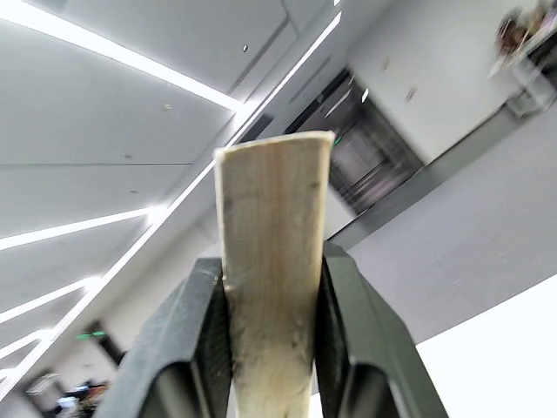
Is the spot at pixel x=231, y=270 nearer the camera than the spot at pixel x=495, y=399, or is it the reverse? Answer in JSON. Answer: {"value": "spot at pixel x=231, y=270"}
What's the camera depth reading for the spot at pixel x=293, y=320 in cm? Roughly is fine. Answer in JSON. Answer: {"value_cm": 7}
i need the depth for the spot at pixel x=267, y=347
[cm] Roughly is fine. Answer in JSON. Answer: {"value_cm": 7}
Depth estimate for the spot at pixel x=283, y=254, please. [cm] Roughly is fine. Answer in JSON. Answer: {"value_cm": 7}
I want to know how far the spot at pixel x=273, y=256 is from the camera. [cm] Roughly is fine. Answer in JSON. Answer: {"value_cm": 7}
Work out how far the spot at pixel x=495, y=399 is from the spot at pixel x=267, y=347. [cm] Roughly is fine. Answer in JSON. Answer: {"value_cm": 36}
Work out how far the spot at pixel x=340, y=306 is from the camera's viewpoint. [cm] Roughly is fine. Answer in JSON. Answer: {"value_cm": 6}
